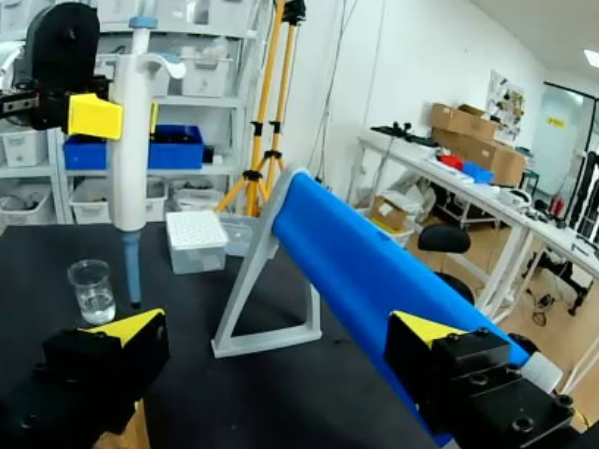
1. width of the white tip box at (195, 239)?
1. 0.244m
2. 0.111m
2. 0.111m
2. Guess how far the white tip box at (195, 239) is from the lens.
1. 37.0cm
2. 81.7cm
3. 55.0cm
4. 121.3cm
3. 55.0cm
